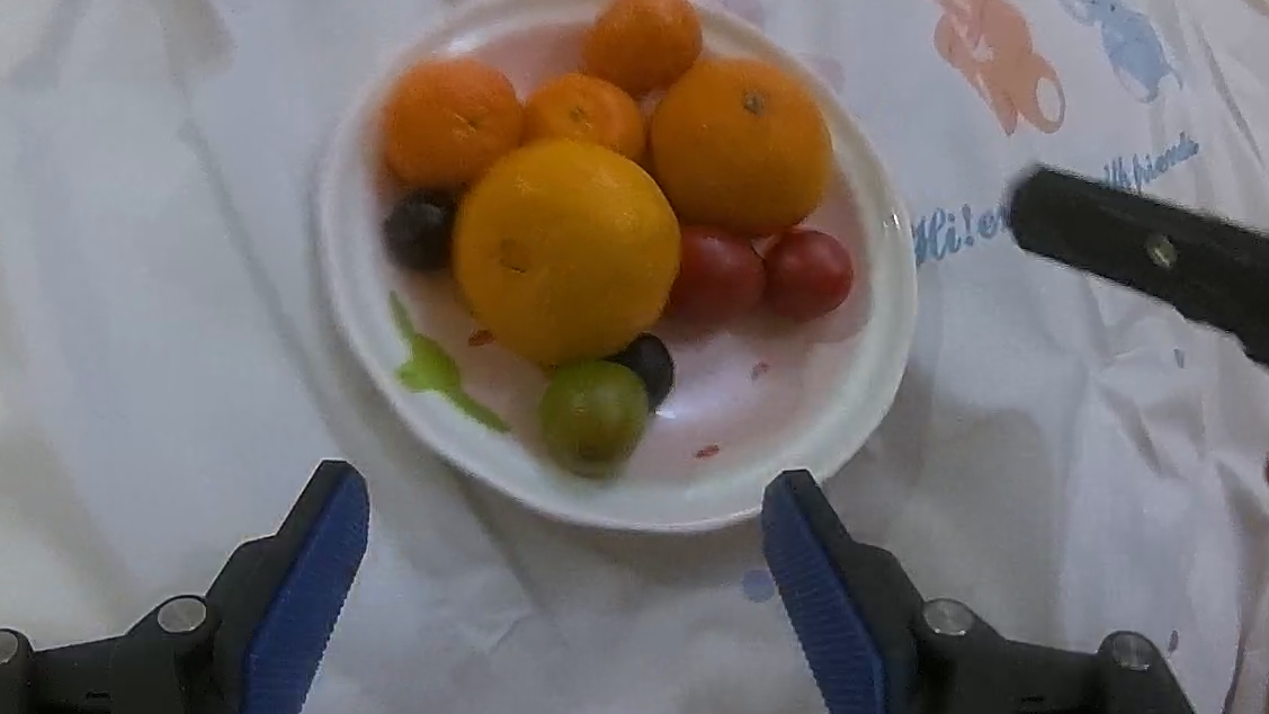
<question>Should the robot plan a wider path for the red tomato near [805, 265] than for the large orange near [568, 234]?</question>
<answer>no</answer>
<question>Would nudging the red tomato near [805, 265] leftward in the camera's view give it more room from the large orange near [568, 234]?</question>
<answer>no</answer>
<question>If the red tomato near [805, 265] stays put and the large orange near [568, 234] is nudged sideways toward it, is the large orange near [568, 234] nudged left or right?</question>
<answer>right</answer>
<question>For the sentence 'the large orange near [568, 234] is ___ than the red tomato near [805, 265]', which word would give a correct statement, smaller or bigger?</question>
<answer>bigger</answer>
